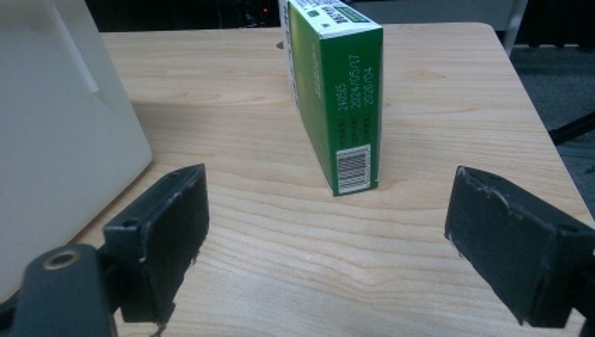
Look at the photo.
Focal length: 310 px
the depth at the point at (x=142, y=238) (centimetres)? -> 6.2 centimetres
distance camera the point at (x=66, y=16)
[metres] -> 0.148 metres
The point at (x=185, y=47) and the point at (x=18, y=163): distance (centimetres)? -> 37.0 centimetres
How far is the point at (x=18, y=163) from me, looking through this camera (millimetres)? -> 140 millimetres
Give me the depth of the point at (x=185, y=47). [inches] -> 18.1 inches
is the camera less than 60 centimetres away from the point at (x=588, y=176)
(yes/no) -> No
